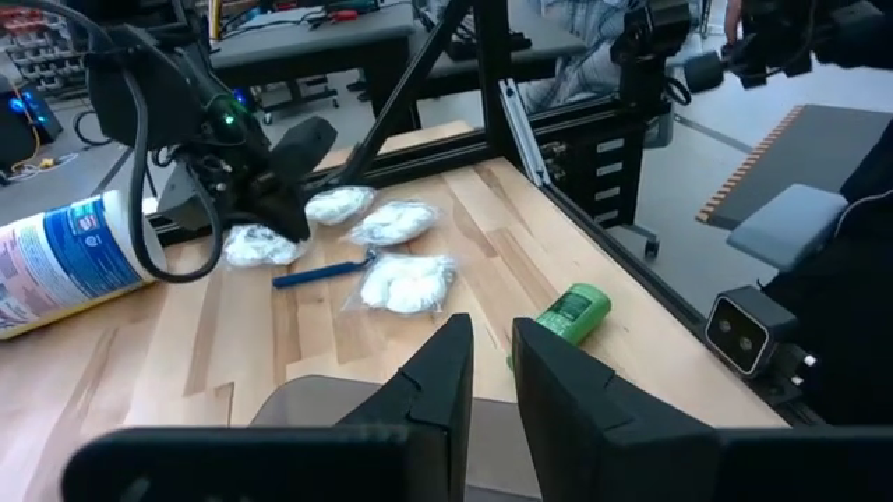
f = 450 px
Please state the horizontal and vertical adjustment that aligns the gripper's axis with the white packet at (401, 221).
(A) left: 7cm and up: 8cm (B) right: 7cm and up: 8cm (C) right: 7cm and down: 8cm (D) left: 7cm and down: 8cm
(D) left: 7cm and down: 8cm
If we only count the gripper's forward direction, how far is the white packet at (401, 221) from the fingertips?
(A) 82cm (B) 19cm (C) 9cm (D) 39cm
(D) 39cm
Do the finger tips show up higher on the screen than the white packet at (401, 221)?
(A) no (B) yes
(A) no
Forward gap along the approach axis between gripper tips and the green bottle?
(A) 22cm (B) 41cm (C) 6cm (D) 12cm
(A) 22cm
